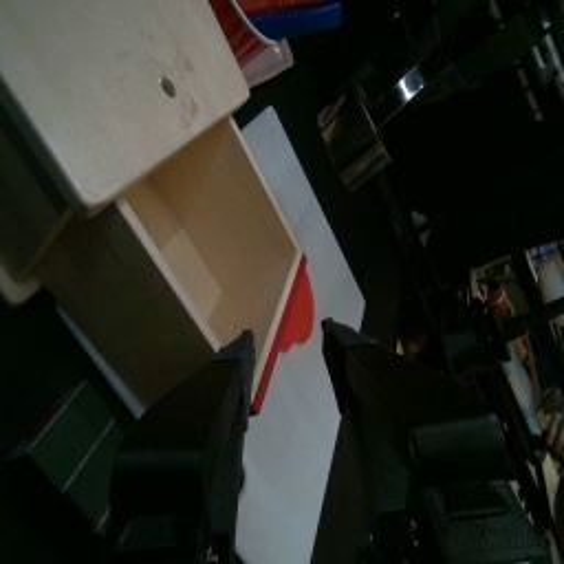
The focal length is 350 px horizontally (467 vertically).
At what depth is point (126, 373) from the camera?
0.679 feet

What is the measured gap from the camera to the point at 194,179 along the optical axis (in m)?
0.237

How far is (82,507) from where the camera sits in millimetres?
154

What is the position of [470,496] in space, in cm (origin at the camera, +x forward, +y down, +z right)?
(7.0, 3.3, 3.9)

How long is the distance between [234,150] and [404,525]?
183mm

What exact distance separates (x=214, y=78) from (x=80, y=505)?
0.175 metres

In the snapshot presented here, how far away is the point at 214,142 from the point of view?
220 millimetres

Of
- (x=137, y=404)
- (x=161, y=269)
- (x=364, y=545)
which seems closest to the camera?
(x=161, y=269)

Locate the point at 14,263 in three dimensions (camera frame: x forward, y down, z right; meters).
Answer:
(0.169, -0.007, -0.133)

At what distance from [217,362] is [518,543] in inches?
3.28

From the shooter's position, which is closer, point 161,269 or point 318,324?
point 161,269

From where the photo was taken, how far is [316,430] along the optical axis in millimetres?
341

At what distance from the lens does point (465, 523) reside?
2.60 inches

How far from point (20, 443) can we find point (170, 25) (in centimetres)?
17.1

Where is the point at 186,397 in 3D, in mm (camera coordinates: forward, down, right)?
(90, 23, -25)

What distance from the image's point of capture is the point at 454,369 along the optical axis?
0.689m

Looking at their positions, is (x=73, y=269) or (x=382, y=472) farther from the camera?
(x=73, y=269)

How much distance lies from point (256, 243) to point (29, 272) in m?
0.133

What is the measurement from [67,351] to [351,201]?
0.440 meters

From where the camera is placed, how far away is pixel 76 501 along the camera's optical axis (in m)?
0.153

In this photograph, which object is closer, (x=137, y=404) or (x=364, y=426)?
(x=364, y=426)

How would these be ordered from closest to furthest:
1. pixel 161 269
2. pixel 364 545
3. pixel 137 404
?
pixel 161 269
pixel 137 404
pixel 364 545

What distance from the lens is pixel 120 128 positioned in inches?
5.39
